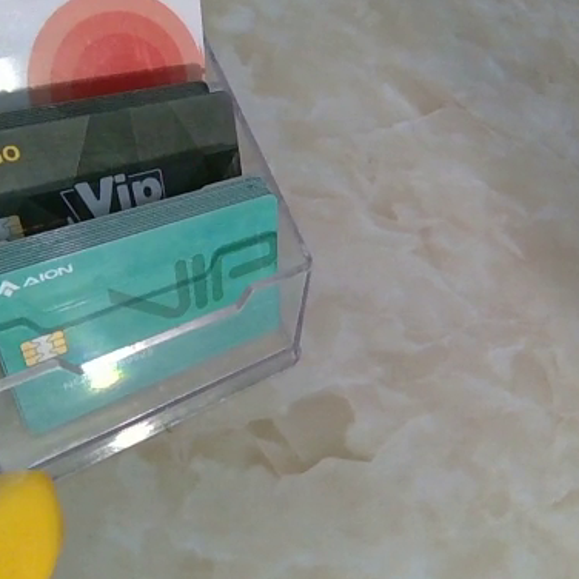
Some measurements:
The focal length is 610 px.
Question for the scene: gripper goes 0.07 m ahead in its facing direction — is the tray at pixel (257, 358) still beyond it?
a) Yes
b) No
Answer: a)
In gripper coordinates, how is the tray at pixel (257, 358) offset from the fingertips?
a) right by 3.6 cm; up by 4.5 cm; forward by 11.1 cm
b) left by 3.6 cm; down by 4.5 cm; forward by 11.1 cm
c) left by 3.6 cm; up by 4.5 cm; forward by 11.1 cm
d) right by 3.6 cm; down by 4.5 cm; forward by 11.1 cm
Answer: b)
